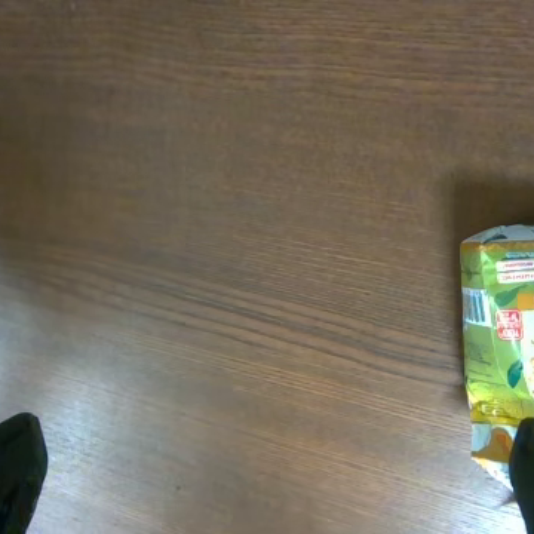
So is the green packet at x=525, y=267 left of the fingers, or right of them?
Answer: right
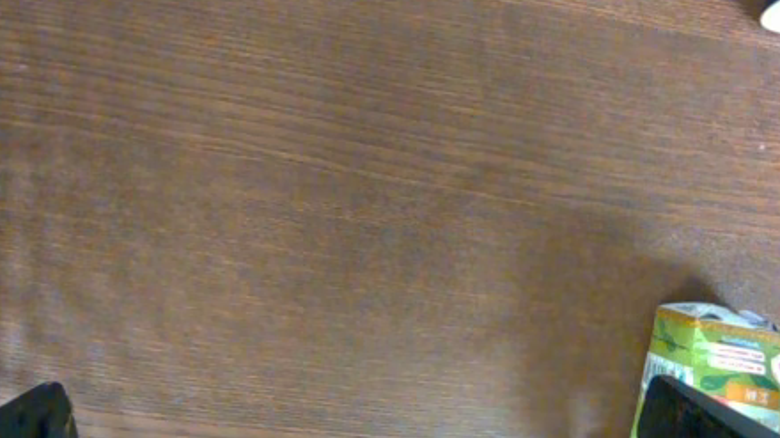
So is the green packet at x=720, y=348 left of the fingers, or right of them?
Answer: right
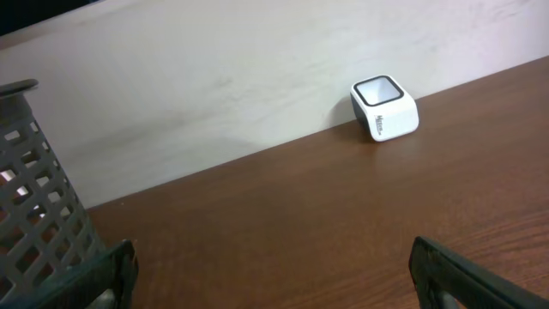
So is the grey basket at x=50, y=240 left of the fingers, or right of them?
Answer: left
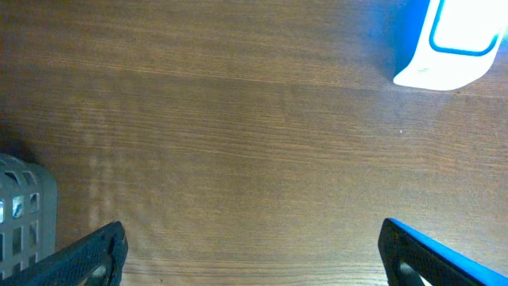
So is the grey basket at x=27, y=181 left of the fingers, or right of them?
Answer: left
